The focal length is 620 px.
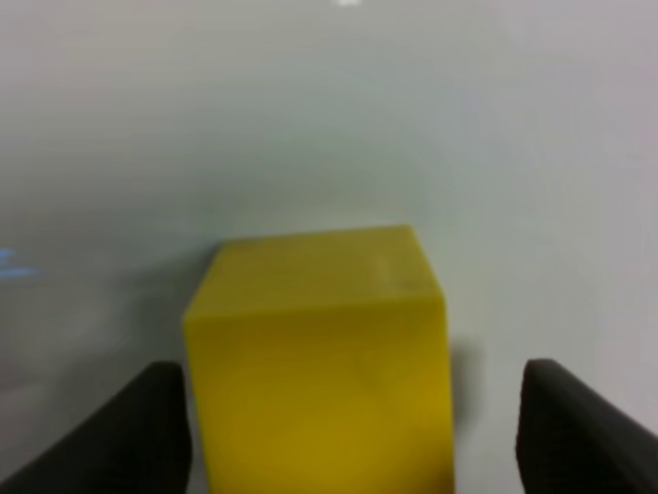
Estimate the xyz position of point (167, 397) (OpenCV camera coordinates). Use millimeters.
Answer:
(-28, 25, 107)

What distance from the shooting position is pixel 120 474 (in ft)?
0.292

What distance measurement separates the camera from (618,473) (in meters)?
0.082

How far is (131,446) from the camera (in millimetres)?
93

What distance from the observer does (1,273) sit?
0.127 meters

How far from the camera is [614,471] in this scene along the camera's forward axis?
83 mm

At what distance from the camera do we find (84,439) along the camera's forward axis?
89mm

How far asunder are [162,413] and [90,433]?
0.051ft

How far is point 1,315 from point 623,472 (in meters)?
0.116

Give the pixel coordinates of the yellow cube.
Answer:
(319, 349)

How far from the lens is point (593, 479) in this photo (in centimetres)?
8.9

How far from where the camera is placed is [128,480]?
9.1 cm

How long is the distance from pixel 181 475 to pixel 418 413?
0.145 ft

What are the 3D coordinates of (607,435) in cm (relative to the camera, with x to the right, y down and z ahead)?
(3.8, 2.6, 8.8)
